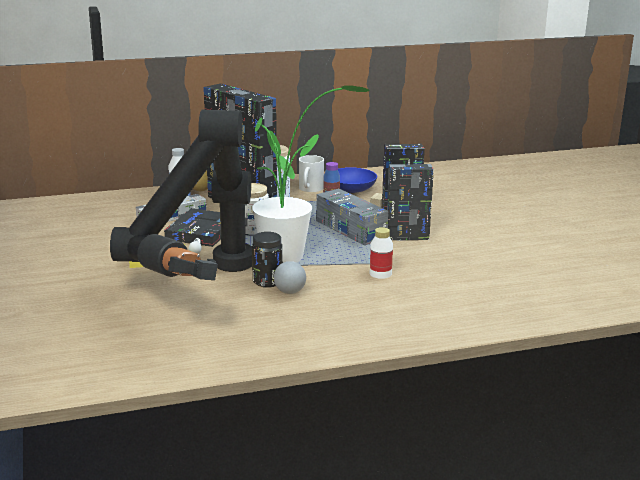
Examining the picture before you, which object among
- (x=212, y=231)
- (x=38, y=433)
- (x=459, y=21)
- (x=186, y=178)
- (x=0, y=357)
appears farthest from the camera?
(x=459, y=21)

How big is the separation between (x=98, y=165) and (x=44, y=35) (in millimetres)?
2542

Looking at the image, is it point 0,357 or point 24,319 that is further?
point 24,319

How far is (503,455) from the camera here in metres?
2.356

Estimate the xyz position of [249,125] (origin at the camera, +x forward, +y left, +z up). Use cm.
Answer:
(214.0, 16.8, 27.3)

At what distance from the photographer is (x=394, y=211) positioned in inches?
81.41

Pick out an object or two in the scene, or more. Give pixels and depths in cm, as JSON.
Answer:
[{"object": "box", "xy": [196, 227], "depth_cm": 208.8}, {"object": "bottle", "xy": [381, 254], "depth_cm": 188.6}]

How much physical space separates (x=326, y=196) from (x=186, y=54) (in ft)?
9.165

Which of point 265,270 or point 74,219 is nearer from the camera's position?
point 265,270

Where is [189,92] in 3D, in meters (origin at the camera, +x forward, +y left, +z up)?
(2.485, 0.362, 0.409)

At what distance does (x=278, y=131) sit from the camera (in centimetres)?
260.5

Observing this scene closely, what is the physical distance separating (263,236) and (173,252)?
0.257m

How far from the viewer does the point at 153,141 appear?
8.230 feet

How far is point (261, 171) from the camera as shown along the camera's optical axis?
7.103 ft

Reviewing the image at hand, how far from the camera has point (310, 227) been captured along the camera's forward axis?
215.9 centimetres

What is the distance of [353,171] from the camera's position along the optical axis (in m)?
2.463

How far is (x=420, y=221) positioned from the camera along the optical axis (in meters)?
2.081

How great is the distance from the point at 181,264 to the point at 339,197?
25.26 inches
